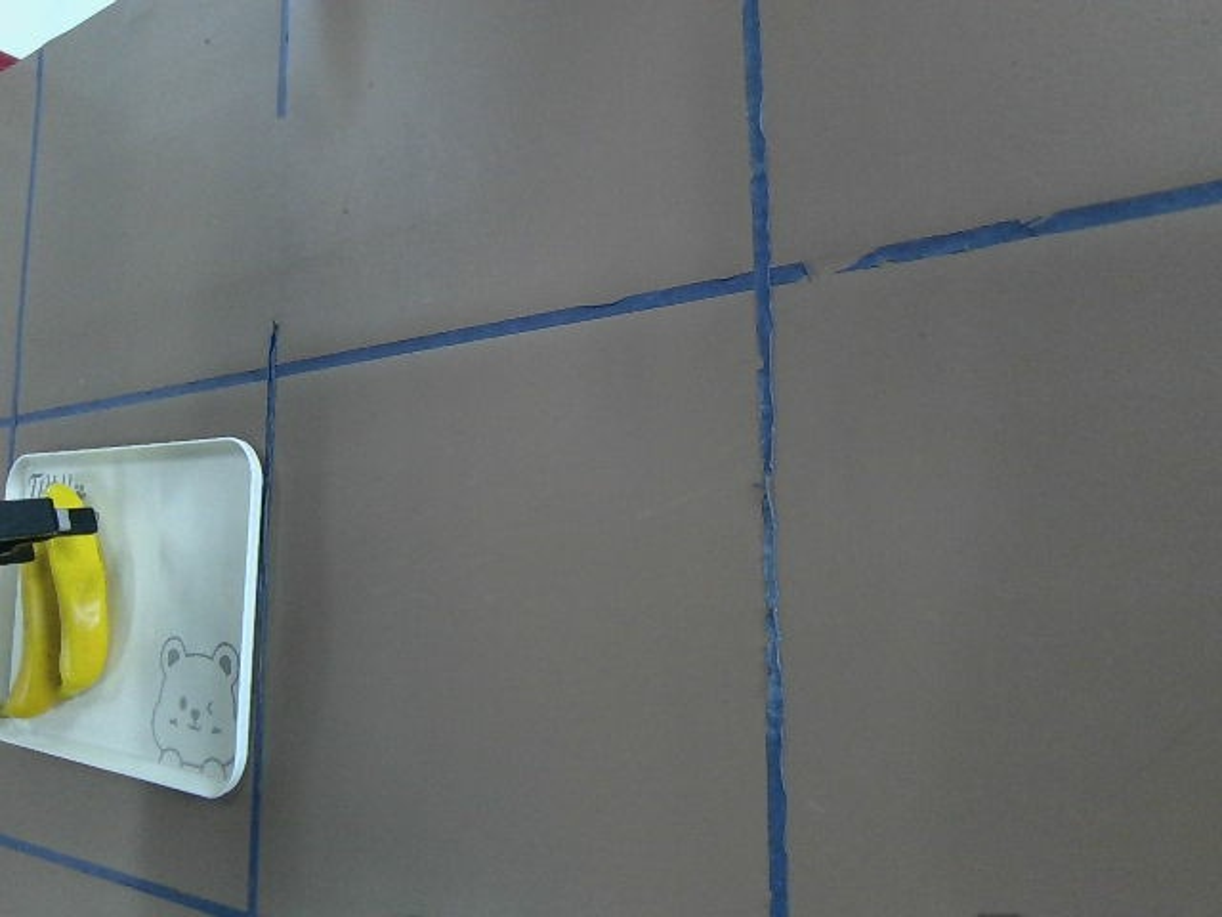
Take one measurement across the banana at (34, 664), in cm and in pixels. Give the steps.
True span ≈ 13.2 cm
Opposite edges: (27, 717), (49, 570)
Apparent span = √((49 − 27)² + (717 − 570)²) = 149 px
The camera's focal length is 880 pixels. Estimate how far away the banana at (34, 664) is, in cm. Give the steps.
Depth = focal length × true span ÷ apparent span = 880 × 13.2 ÷ 149 = 78.0 cm
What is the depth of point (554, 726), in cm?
50.8
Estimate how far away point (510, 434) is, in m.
0.55
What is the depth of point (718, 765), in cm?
45.2
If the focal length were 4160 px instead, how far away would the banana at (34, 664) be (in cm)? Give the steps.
Depth = focal length × true span ÷ apparent span = 4160 × 13.2 ÷ 149 = 368.5 cm
